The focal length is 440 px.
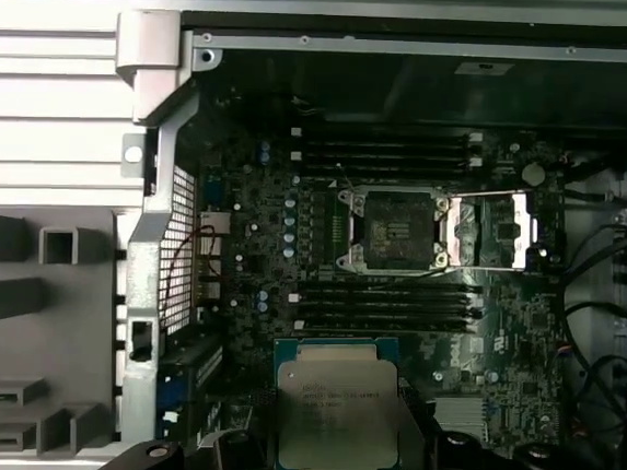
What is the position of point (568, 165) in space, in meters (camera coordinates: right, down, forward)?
(0.229, -0.062, 0.387)

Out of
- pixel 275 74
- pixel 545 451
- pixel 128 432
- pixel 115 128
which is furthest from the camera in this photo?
pixel 115 128

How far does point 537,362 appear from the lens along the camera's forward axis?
1.198ft

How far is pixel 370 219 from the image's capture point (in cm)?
36.5

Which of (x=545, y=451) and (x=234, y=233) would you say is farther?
(x=234, y=233)

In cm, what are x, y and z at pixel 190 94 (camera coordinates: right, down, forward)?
(-6.6, -7.6, 23.3)

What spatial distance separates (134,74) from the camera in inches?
8.91

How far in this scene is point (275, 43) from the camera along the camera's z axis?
221 mm

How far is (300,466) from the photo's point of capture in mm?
151

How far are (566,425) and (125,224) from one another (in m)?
0.42

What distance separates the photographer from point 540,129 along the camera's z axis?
0.37m

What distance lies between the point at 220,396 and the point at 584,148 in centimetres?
37.3

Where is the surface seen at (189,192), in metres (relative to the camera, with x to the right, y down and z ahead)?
(-0.091, -0.031, 0.321)

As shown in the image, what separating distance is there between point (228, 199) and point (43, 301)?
0.610 ft

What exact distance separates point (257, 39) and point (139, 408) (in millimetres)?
193

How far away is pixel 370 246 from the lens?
0.36 m

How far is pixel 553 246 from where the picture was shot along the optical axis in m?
0.37

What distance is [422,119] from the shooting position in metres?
0.36

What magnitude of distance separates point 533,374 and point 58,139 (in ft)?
1.52

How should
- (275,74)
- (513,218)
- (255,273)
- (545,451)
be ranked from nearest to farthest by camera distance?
(545,451)
(275,74)
(513,218)
(255,273)

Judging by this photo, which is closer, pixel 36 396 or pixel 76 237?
pixel 76 237

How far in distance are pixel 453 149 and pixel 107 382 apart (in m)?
0.36

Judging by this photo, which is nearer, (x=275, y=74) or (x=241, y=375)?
(x=275, y=74)
